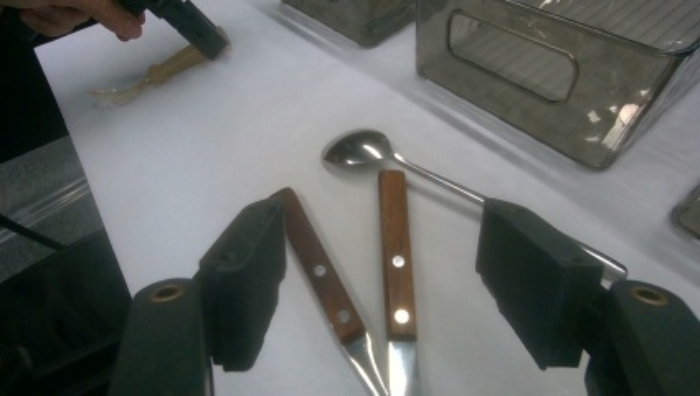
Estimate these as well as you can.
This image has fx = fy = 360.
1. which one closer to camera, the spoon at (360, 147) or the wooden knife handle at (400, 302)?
wooden knife handle
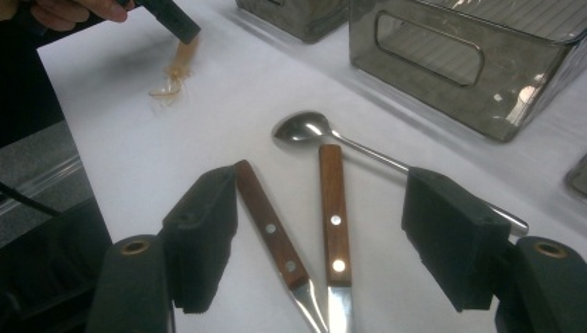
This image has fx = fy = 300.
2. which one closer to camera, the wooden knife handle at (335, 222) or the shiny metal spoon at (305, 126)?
wooden knife handle
